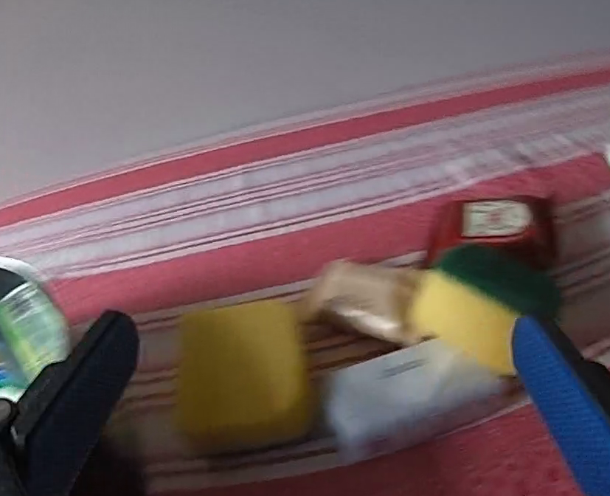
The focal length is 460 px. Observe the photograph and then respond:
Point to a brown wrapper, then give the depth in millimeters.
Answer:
(366,297), 209 millimeters

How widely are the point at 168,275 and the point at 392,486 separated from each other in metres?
0.195

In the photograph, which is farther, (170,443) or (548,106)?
(548,106)

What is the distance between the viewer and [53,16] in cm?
36.1

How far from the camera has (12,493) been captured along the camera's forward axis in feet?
0.167

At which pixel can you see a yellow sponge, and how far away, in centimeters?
(241, 382), 17.5 centimeters

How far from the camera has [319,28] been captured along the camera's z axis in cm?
42.5

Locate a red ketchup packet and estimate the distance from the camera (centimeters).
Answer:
(492, 227), 22.6 centimeters

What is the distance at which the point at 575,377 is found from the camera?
0.259 ft

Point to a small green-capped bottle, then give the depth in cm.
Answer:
(31,327), 18.1 cm

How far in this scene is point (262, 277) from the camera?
0.272 metres

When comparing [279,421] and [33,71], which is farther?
[33,71]

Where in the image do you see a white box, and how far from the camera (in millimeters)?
(403, 390), 165 millimeters

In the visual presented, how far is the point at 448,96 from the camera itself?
436 millimetres

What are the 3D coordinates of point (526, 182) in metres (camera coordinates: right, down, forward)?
(0.156, -0.043, 0.290)

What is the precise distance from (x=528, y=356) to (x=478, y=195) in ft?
0.682

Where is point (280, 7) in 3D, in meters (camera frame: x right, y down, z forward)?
(-0.026, -0.238, 0.406)

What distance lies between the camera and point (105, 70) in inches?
16.03

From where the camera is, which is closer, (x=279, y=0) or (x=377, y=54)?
(x=279, y=0)

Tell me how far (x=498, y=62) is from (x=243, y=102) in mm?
312

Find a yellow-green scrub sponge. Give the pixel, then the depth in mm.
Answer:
[477,308], 151 mm

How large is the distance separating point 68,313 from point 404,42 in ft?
1.373

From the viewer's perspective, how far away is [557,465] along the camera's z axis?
0.467 feet
